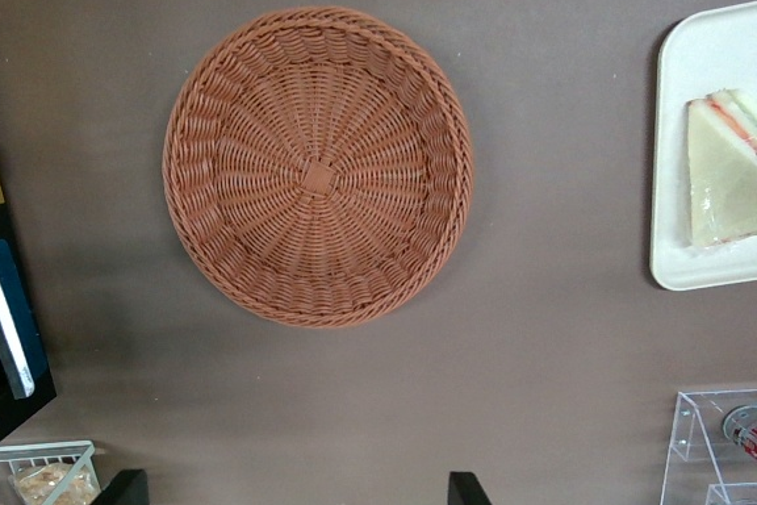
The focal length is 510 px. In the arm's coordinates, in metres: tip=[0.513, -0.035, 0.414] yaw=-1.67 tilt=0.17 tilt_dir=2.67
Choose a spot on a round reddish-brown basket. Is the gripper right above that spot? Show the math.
Round reddish-brown basket: pixel (317, 165)
Spot straight below the gripper: (349, 244)
Error right in the image ≈ -0.032 m
Error up in the image ≈ 0.081 m
Image right, in the arm's axes = (cos(yaw), sin(yaw)) = (cos(-1.67), sin(-1.67)) = (-0.099, -0.995)
Image up, in the arm's axes = (-sin(yaw), cos(yaw)) = (0.995, -0.099)
Move = error right · image right + error up · image up = -0.032 · (-0.099, -0.995) + 0.081 · (0.995, -0.099) = (0.084, 0.024) m
Goal = tip + move = (0.513, -0.035) + (0.084, 0.024) = (0.597, -0.011) m
Length of the move = √(0.084² + 0.024²) = 0.087 m
Lined up (within 0.02 m)? 0.087 ≥ 0.02, so no
